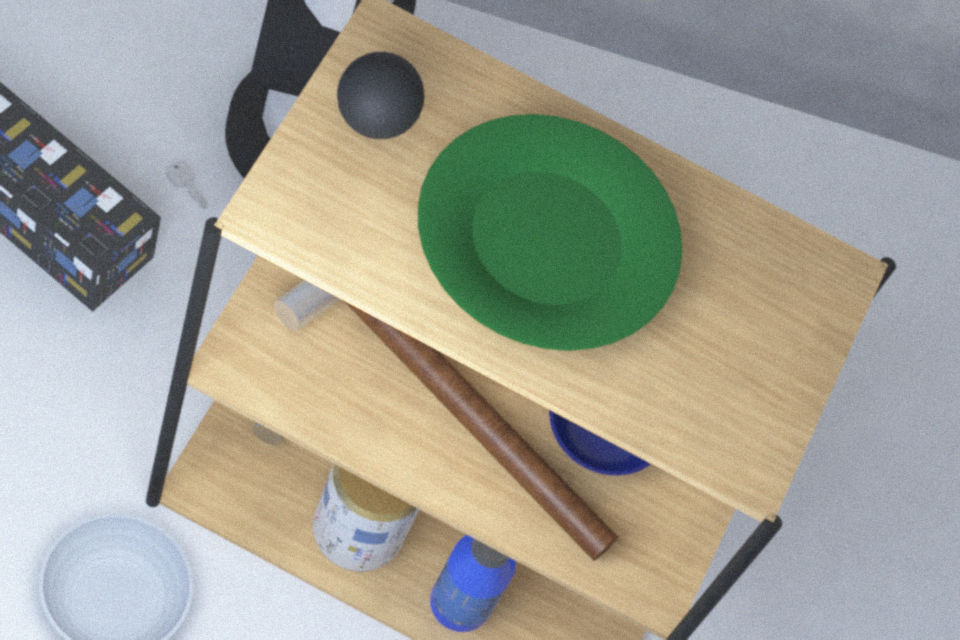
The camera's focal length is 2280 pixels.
In this picture, how far from the camera is the hammer at column 470, row 416? Answer in cm. Just the number. 163
which is nearer, the plate at column 549, row 232 or the key at column 185, row 180 plate
From this vantage point, how far off is the bottle at column 470, row 585? Answer in cm. Just the number. 173
How far back from the lens is the spot at pixel column 696, row 293? Answer in cm. Just the number. 149
Along the viewing direction, how far away is the spot at pixel column 36, row 138? Answer in cm. Just the number. 186
